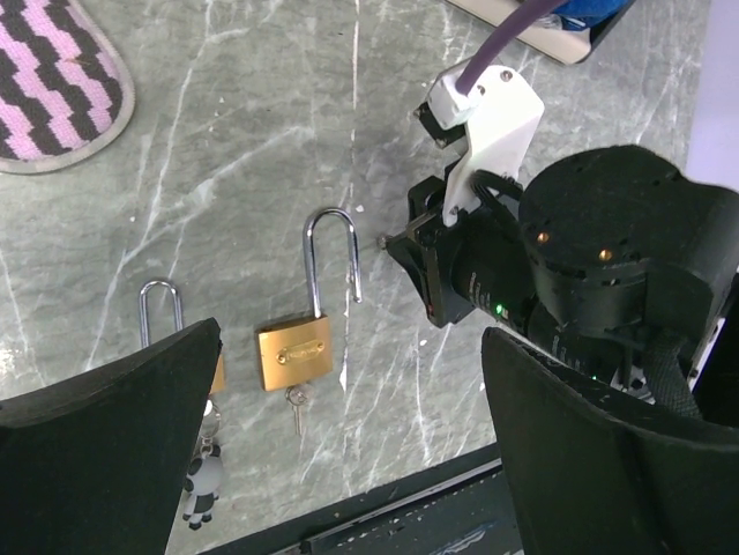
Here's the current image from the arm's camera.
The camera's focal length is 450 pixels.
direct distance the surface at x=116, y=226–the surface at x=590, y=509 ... 27.9 centimeters
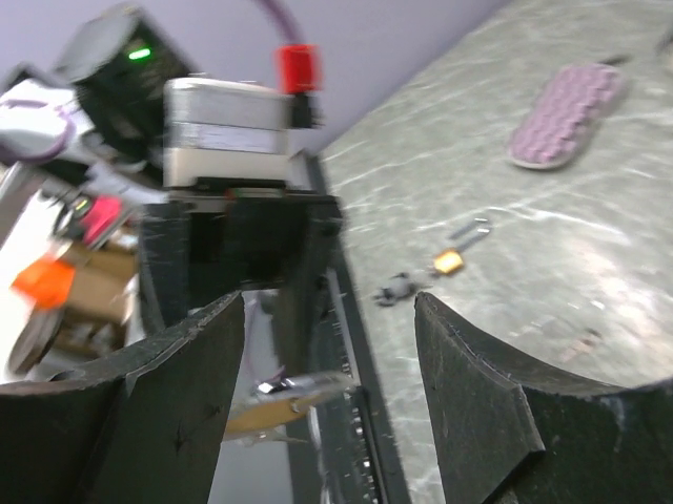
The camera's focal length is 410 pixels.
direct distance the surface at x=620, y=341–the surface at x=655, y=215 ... 13.3 centimeters
